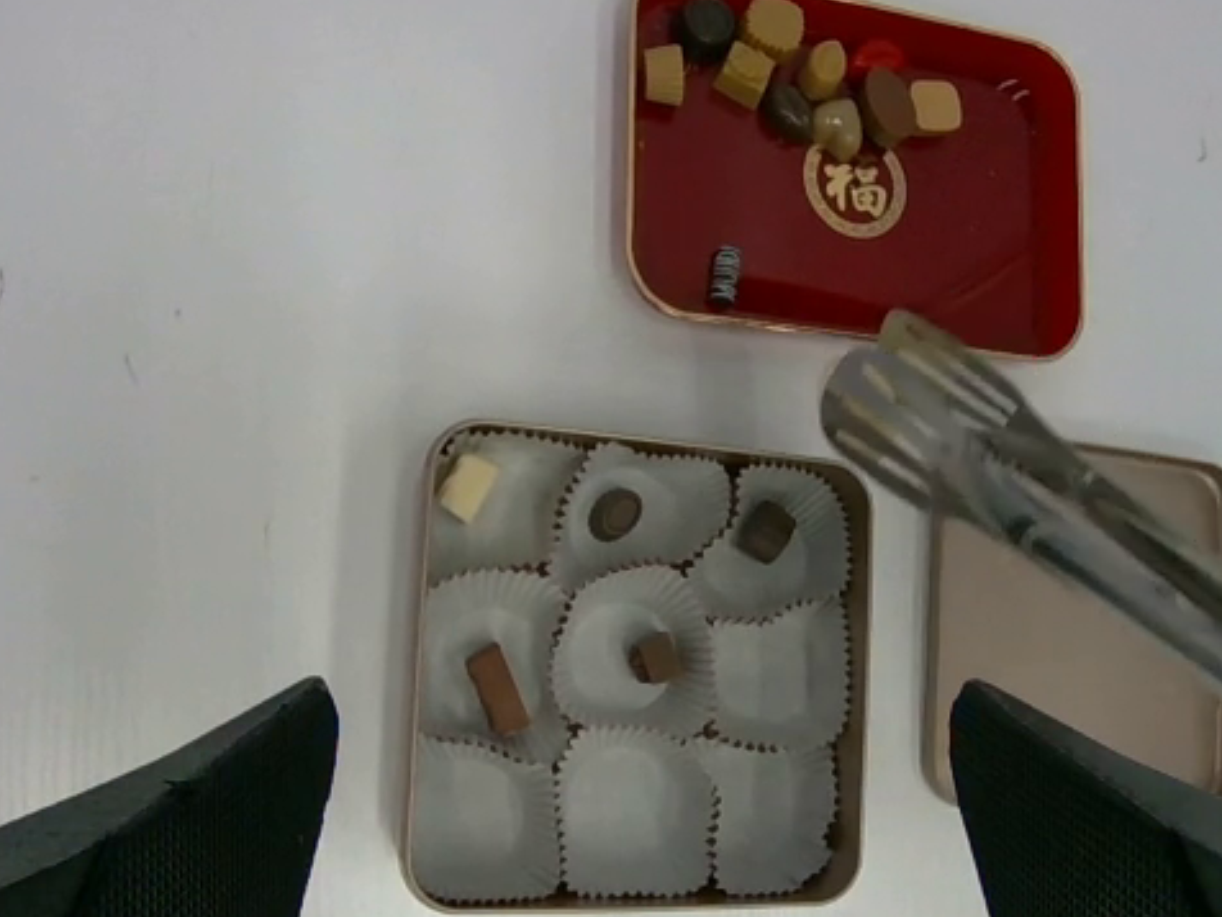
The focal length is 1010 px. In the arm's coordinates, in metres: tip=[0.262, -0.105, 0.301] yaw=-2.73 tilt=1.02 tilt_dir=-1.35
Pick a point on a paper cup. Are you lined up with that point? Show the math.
Paper cup: pixel (637, 797)
Where the gripper would land if lowered vertically: (455, 704)
Offset right in the image ~ 0.074 m
Offset up in the image ~ -0.039 m
Image right, in the arm's axes = (cos(yaw), sin(yaw)) = (cos(-2.73), sin(-2.73)) = (-0.916, -0.400)
Image up, in the arm's axes = (-sin(yaw), cos(yaw)) = (0.400, -0.916)
Move = offset right * image right + offset up * image up = 0.074 * (-0.916, -0.400) + (-0.039) * (0.400, -0.916) = (-0.083, 0.006) m
Target = tip + move = (0.262, -0.105) + (-0.083, 0.006) = (0.179, -0.099) m
Length of the move = sqrt((-0.083)**2 + 0.006**2) = 0.083 m
Lined up (within 0.02 m)? 0.083 >= 0.02, so no
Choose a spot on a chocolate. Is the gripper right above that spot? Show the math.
Chocolate: pixel (768, 530)
Where the gripper would land if lowered vertically: (455, 704)
Offset right in the image ~ 0.133 m
Offset up in the image ~ 0.075 m
Image right, in the arm's axes = (cos(yaw), sin(yaw)) = (cos(-2.73), sin(-2.73)) = (-0.916, -0.400)
Image up, in the arm's axes = (-sin(yaw), cos(yaw)) = (0.400, -0.916)
Move = offset right * image right + offset up * image up = 0.133 * (-0.916, -0.400) + 0.075 * (0.400, -0.916) = (-0.092, -0.122) m
Target = tip + move = (0.262, -0.105) + (-0.092, -0.122) = (0.170, -0.227) m
Length of the move = sqrt((-0.092)**2 + (-0.122)**2) = 0.153 m
Lined up (within 0.02 m)? 0.153 >= 0.02, so no
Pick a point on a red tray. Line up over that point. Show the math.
Red tray: pixel (974, 253)
Where the gripper would land if lowered vertically: (455, 704)
Offset right in the image ~ 0.254 m
Offset up in the image ~ 0.225 m
Image right, in the arm's axes = (cos(yaw), sin(yaw)) = (cos(-2.73), sin(-2.73)) = (-0.916, -0.400)
Image up, in the arm's axes = (-sin(yaw), cos(yaw)) = (0.400, -0.916)
Move = offset right * image right + offset up * image up = 0.254 * (-0.916, -0.400) + 0.225 * (0.400, -0.916) = (-0.143, -0.308) m
Target = tip + move = (0.262, -0.105) + (-0.143, -0.308) = (0.119, -0.413) m
Length of the move = sqrt((-0.143)**2 + (-0.308)**2) = 0.340 m
Lined up already (within 0.02 m)? 0.340 >= 0.02, so no
